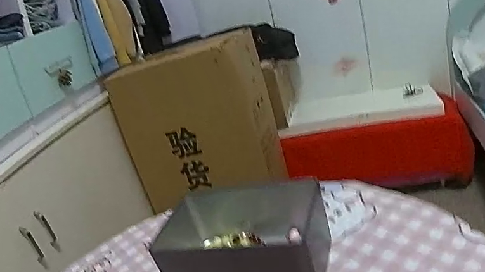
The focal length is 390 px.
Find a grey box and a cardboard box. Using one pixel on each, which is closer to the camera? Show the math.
Grey box: pixel (279, 271), depth ≈ 30.6 cm
Cardboard box: pixel (276, 71), depth ≈ 147.5 cm
Comparison: 30.6 < 147.5
Closer to the camera: grey box
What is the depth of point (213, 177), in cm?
126.0
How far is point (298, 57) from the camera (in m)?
1.705
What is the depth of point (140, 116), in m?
1.159
